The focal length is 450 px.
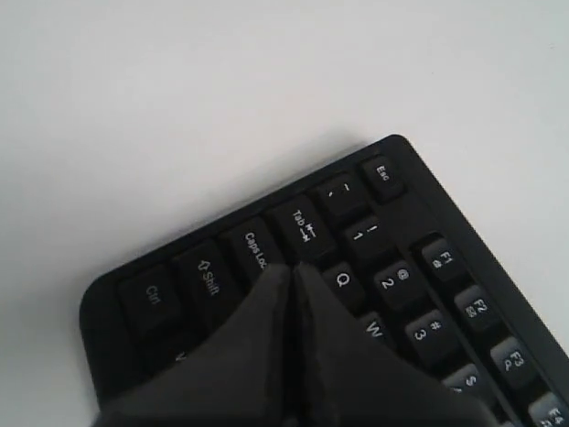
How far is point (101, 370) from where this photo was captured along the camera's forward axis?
151 mm

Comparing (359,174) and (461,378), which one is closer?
(461,378)

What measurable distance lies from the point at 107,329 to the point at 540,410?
0.142 m

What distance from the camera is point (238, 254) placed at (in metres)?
0.161

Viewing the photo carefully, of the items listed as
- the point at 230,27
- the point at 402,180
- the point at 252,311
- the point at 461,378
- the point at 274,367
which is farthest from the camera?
the point at 230,27

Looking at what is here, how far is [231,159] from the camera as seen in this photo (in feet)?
0.641

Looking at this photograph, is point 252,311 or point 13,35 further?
point 13,35

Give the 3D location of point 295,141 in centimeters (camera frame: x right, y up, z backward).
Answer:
(0.5, 3.2, -20.1)

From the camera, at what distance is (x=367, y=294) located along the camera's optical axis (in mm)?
159

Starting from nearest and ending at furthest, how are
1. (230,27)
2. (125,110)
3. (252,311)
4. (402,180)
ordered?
1. (252,311)
2. (402,180)
3. (125,110)
4. (230,27)

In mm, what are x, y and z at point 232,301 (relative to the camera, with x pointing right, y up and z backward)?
(-18, -30, -154)

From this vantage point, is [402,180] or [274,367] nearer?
[274,367]

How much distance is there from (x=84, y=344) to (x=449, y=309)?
0.125m

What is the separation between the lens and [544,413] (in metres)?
0.146

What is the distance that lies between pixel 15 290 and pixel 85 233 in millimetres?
31

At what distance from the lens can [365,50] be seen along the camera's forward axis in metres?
0.221

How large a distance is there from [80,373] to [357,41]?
188 mm

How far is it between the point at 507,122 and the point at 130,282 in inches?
7.08

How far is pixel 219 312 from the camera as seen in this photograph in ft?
0.501

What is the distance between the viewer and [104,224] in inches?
7.12

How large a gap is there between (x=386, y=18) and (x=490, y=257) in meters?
0.134

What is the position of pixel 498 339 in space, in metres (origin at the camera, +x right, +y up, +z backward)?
(0.071, -0.042, -0.154)

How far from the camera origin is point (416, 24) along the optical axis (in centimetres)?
23.0
